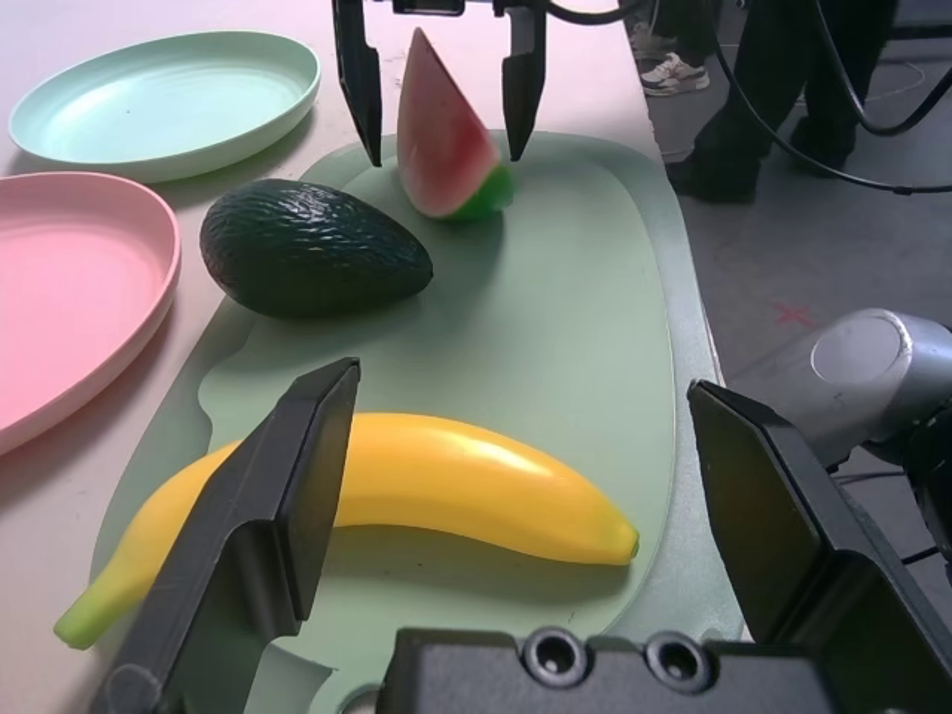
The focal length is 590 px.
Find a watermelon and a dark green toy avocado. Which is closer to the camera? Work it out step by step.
Watermelon: pixel (454, 177), depth ≈ 26.1 cm
Dark green toy avocado: pixel (295, 249), depth ≈ 21.8 cm
Compare the depths: 21.8 < 26.1
Answer: dark green toy avocado
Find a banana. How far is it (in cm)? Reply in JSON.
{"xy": [421, 472], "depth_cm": 16.1}
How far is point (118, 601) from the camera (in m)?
0.15
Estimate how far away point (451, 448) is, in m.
0.17
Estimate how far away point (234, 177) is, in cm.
34.0
